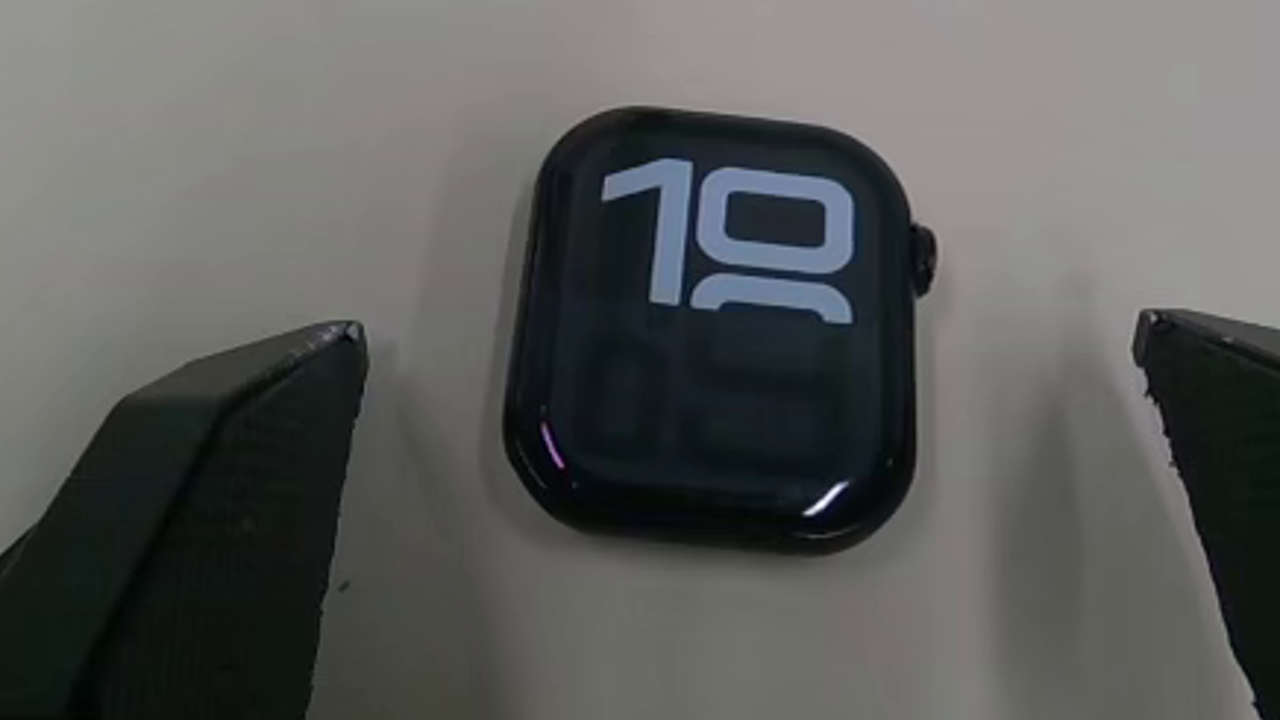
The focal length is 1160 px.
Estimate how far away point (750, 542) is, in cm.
9.6
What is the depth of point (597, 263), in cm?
10.3
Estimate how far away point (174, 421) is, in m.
0.073
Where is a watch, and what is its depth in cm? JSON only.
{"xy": [706, 330], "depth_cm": 10.1}
